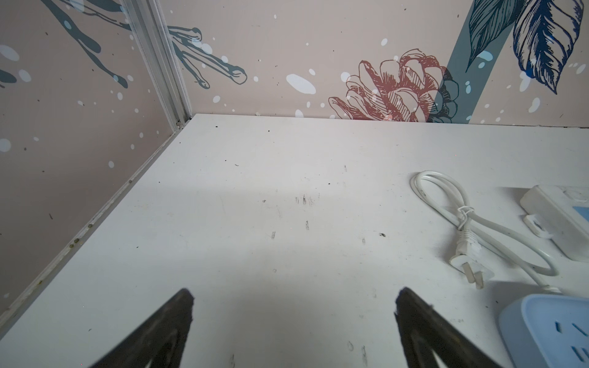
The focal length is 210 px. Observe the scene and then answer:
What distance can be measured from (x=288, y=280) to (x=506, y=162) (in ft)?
1.245

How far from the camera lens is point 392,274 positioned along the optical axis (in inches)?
7.88

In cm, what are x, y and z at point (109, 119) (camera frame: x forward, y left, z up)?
(32.3, 28.8, 8.8)

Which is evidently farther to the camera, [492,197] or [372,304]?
[492,197]

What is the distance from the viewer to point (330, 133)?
383 mm

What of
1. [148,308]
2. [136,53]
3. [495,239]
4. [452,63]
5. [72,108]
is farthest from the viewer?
[452,63]

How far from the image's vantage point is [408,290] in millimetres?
88

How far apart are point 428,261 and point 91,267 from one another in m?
0.336

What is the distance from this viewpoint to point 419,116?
45.4 cm

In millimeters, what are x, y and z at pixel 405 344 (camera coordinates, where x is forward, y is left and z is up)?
(87, -47, -65)

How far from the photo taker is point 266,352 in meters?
0.158

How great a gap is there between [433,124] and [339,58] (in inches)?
8.75

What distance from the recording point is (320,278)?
19.7 centimetres

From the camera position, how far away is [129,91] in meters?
0.358

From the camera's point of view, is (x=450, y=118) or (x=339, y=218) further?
(x=450, y=118)

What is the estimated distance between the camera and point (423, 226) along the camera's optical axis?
24.0 centimetres

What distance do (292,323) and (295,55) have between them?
407 millimetres
